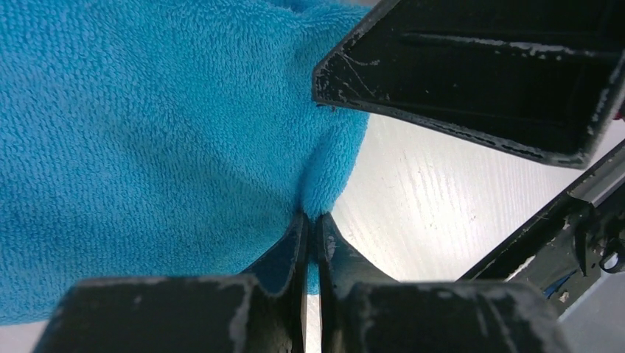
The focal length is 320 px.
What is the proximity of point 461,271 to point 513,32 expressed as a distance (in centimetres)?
20.3

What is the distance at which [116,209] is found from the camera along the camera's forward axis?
0.406 feet

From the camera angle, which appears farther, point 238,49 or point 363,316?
point 238,49

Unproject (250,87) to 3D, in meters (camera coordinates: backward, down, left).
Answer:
(-0.129, -0.037, 0.027)

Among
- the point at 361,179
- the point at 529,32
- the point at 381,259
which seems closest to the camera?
the point at 529,32

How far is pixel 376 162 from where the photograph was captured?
0.561ft

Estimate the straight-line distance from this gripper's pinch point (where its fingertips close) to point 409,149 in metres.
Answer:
0.07

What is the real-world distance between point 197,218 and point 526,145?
123 mm

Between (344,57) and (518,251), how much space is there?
9.67 inches

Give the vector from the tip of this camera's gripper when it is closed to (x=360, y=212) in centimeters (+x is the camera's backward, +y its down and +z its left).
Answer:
(-2.8, 0.1, -2.6)

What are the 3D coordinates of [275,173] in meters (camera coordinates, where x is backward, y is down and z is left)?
(-0.146, -0.002, 0.019)

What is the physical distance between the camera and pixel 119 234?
0.13m

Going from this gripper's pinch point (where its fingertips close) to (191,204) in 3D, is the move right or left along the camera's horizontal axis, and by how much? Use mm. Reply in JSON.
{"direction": "left", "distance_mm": 52}

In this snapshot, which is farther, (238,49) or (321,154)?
(321,154)

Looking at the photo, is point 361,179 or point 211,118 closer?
point 211,118

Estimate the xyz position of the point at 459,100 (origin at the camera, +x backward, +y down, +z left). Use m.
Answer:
(-0.086, -0.021, -0.039)

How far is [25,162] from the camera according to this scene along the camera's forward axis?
4.28 inches

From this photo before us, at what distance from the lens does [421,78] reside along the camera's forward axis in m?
0.09

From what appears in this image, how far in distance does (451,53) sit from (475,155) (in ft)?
0.45

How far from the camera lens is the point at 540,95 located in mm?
75

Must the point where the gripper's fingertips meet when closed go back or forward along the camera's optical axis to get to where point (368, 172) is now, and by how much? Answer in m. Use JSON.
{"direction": "forward", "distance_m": 0.021}

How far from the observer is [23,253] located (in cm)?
11.7

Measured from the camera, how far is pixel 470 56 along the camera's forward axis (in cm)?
8.0

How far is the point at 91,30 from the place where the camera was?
10.4 centimetres

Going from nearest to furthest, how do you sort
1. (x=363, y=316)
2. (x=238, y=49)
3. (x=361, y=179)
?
1. (x=363, y=316)
2. (x=238, y=49)
3. (x=361, y=179)
